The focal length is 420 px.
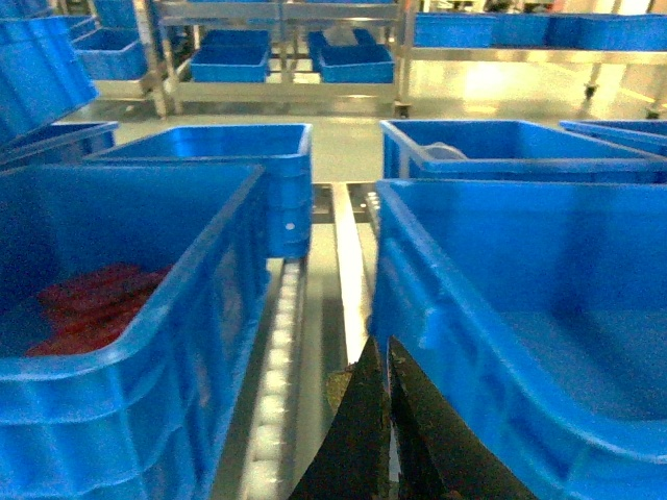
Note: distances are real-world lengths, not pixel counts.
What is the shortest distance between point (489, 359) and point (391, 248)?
0.523 feet

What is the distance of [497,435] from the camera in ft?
0.597

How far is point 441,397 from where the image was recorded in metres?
0.080

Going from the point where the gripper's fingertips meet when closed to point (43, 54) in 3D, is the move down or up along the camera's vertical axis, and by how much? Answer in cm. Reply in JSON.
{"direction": "up", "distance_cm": 41.1}

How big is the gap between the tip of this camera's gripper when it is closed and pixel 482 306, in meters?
0.117

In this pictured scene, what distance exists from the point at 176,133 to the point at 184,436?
86.6 centimetres

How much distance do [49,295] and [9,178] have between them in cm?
16.1

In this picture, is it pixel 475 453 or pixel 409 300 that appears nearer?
pixel 475 453

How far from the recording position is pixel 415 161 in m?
0.627

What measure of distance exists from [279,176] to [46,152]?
456mm

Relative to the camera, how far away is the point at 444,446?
0.226ft

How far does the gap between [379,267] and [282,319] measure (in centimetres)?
19.7

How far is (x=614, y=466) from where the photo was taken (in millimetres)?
141

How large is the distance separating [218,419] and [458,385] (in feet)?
0.691

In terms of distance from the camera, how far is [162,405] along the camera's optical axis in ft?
0.753

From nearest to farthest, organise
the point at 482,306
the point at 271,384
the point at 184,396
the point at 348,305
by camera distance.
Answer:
the point at 482,306, the point at 184,396, the point at 271,384, the point at 348,305

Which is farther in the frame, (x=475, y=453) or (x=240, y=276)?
(x=240, y=276)

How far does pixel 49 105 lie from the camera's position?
0.777 m

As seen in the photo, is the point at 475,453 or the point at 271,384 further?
the point at 271,384

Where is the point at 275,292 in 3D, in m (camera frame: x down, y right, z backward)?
(0.047, -0.101, -0.615)

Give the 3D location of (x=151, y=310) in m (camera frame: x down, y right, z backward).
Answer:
(0.026, -0.098, -0.214)

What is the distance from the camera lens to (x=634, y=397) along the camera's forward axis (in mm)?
408

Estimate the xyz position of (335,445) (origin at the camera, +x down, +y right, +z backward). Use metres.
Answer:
(0.031, -0.002, -0.070)

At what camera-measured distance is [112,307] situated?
0.482m

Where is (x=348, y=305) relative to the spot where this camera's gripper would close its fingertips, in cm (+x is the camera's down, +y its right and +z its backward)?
(3.9, -0.4, -46.0)

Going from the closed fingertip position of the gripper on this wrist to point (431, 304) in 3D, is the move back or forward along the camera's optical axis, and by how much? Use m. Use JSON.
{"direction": "forward", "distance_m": 0.135}

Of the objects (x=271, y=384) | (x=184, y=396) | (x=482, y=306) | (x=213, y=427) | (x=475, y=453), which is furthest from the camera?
(x=271, y=384)
